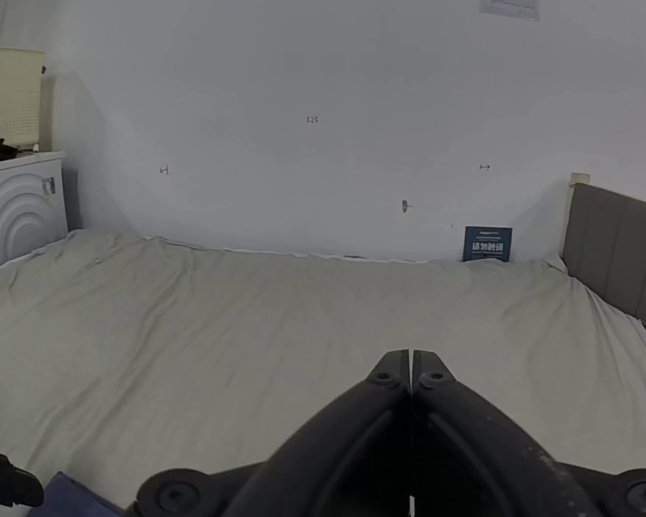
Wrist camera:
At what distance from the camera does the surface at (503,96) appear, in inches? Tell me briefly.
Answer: The depth of the surface at (503,96) is 36.9 inches.
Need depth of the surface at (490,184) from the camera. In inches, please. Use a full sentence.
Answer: From the viewpoint of this photo, the surface at (490,184) is 41.3 inches away.
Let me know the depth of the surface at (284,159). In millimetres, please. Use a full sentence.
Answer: From where the picture was taken, the surface at (284,159) is about 1181 millimetres away.
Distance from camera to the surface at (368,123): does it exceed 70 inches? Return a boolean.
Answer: false
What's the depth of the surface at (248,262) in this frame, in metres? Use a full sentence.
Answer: From where the picture was taken, the surface at (248,262) is about 1.121 metres away.
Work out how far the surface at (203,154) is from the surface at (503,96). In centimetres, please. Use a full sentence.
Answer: The vector from the surface at (203,154) to the surface at (503,96) has a length of 112.3 centimetres.
